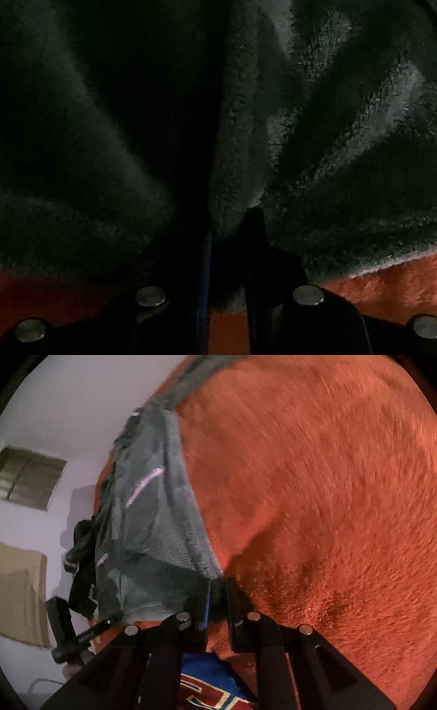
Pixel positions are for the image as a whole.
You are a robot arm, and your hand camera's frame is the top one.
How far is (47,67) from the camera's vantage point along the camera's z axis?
0.107m

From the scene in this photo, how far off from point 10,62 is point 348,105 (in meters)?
0.110

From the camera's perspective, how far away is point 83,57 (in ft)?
0.372

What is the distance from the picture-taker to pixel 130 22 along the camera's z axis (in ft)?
0.382

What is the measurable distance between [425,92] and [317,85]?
0.153 ft

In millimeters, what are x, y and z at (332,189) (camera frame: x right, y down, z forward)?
(37, 5, 124)

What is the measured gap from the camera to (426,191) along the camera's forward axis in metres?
0.127

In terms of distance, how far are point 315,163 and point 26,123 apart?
0.090m

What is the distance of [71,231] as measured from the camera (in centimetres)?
10.8

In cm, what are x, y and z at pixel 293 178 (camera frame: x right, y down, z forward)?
(2.4, 0.0, 12.3)

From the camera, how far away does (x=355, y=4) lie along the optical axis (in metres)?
0.133

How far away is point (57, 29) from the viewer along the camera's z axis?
0.361 feet

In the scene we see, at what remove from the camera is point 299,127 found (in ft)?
0.410

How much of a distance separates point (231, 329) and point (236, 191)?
0.206 feet

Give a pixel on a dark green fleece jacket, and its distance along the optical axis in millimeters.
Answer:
(113, 41), 116 millimeters
